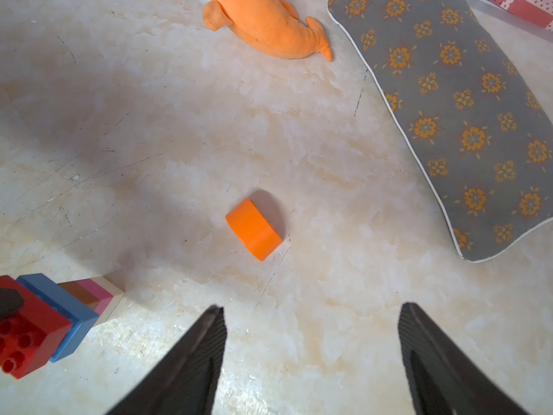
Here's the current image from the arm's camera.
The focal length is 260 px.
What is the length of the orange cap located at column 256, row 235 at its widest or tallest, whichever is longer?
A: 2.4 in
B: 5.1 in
A

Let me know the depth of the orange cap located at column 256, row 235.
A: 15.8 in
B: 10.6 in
B

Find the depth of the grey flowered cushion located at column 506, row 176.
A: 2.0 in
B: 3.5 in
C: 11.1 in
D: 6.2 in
C

